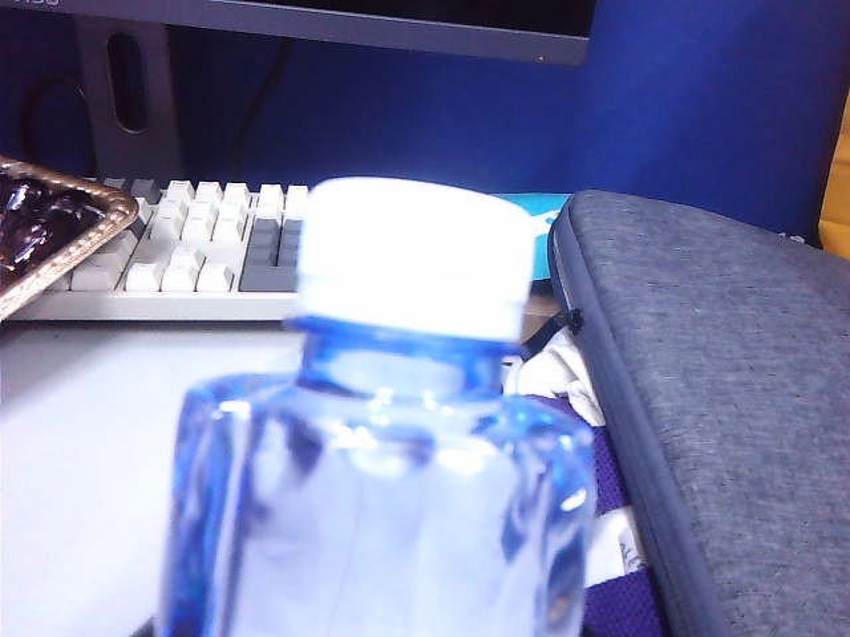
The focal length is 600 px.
From the fingertips, how far forward (along the gripper axis) is the keyboard @ (x=207, y=252)? -> Approx. 30 cm.
Align with the keyboard @ (x=207, y=252): left or right? -> Left.
